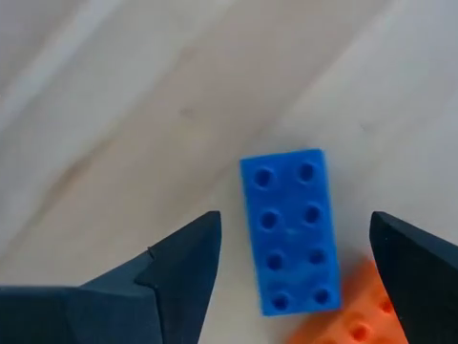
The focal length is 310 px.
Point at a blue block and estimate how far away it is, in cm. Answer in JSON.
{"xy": [291, 229], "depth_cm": 11.4}
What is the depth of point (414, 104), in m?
0.134
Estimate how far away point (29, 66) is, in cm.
12.9
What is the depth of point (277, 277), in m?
0.116
